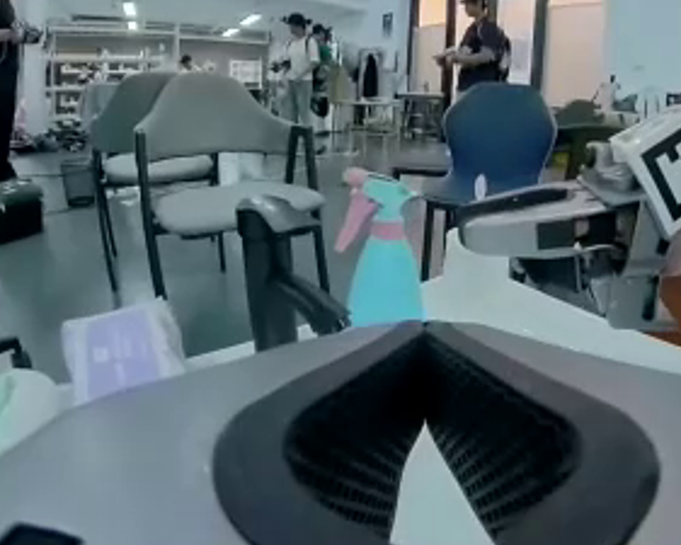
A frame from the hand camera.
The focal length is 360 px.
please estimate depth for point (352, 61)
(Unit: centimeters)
567.7

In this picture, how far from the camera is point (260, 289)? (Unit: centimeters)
30.8

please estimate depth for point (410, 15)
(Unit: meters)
4.837

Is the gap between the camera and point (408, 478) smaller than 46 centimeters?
Yes.

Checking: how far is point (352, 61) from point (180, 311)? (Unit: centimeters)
578.6

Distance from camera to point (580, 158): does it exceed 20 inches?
Yes.

